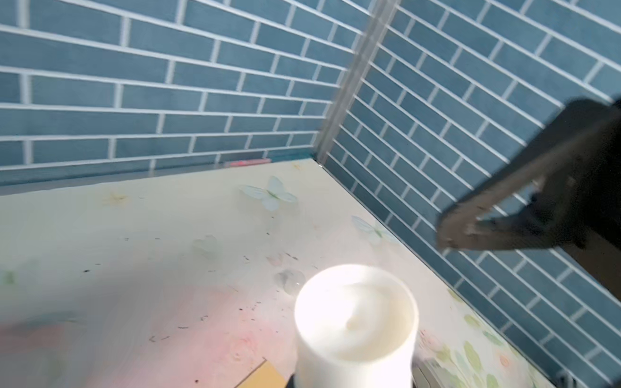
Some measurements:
<question>Which sits in front relative to the camera, point (229,262) or point (153,370)?
A: point (229,262) B: point (153,370)</question>
<answer>B</answer>
<question>Which is nearer to the camera, would you say: point (328,71) or point (11,240)?
A: point (11,240) B: point (328,71)</question>
<answer>A</answer>
<question>Find the depth of point (75,104).
A: 0.160 meters B: 0.447 meters C: 0.317 meters D: 0.225 meters</question>
<answer>B</answer>
<question>I'd like to know the distance between point (404,78) and point (328,71).
A: 1.708 meters B: 0.371 meters C: 0.796 meters D: 0.173 meters</question>
<answer>D</answer>
